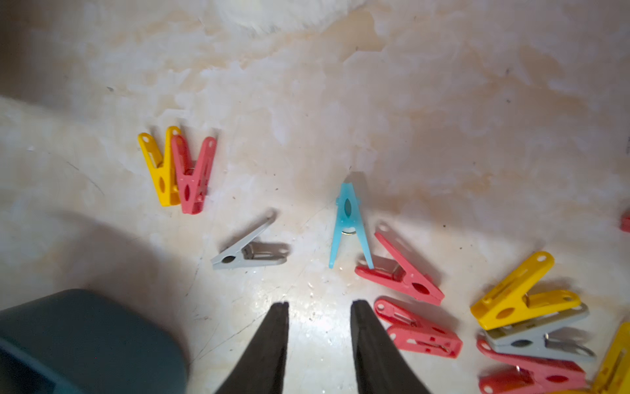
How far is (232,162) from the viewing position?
6.63 inches

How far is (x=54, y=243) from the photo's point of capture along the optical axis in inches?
7.87

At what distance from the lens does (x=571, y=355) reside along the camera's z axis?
132 mm

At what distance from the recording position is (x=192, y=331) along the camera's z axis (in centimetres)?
18.3

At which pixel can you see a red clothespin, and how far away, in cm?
(419, 333), 13.3 cm

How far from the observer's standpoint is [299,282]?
0.166 metres

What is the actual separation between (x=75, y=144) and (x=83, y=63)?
2.50 inches

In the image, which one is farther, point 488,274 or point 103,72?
point 103,72

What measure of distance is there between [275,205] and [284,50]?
10.4 centimetres

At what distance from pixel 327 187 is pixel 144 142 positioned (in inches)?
5.60

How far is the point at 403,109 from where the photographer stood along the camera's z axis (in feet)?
0.483

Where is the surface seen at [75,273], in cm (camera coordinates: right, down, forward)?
(-21.7, 6.6, 19.8)

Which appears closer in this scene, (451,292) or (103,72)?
(451,292)

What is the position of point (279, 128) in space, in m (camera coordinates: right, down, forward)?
(-0.027, -0.044, 0.161)

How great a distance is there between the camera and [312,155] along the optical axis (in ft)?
0.520

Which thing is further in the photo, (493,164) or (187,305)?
(187,305)

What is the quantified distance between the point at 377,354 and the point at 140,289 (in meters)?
0.211

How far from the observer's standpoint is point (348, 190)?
5.75 inches
